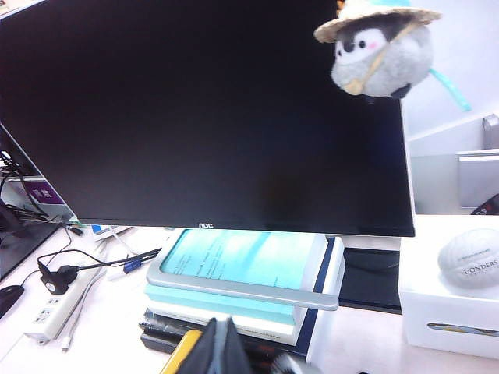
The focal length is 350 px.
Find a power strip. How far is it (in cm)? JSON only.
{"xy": [47, 325], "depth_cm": 66.6}
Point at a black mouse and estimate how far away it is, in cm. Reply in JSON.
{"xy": [11, 294], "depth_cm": 81.3}
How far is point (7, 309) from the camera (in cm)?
79.5
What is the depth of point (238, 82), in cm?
32.2
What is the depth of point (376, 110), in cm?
29.5
